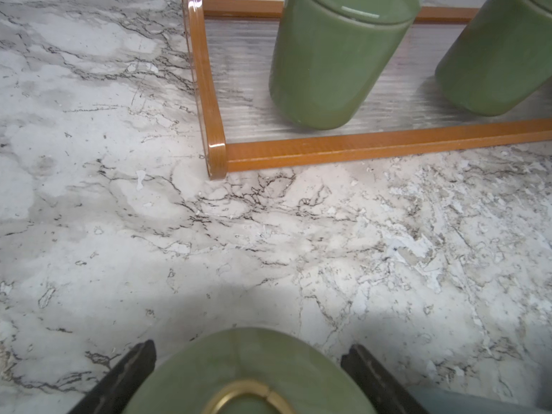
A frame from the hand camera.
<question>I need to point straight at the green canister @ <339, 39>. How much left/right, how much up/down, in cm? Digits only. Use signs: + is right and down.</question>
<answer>[5.0, -11.0]</answer>
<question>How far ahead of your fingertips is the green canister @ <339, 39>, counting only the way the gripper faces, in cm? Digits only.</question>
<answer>9.1</answer>
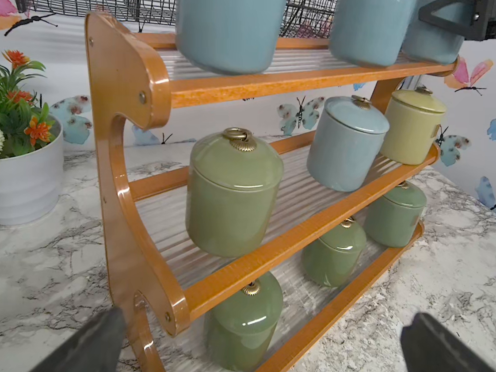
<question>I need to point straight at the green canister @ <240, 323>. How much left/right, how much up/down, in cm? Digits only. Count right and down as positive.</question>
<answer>[-1.8, 16.1]</answer>
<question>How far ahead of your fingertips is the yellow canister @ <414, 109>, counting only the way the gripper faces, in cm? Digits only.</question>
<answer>33.4</answer>
